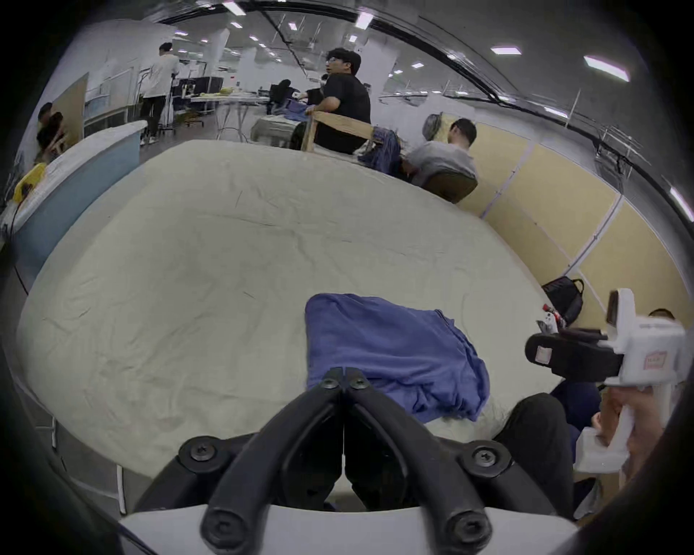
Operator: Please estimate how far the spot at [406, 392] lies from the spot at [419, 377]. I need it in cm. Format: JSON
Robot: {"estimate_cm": 2.5}
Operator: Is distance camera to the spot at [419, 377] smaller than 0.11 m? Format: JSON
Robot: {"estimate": false}
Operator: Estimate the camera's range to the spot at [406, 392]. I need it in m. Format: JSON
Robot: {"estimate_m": 0.217}
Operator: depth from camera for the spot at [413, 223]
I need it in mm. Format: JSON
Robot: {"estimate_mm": 661}
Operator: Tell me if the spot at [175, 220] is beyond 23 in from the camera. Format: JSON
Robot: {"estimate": false}
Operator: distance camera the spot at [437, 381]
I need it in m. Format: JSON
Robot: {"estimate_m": 0.224}
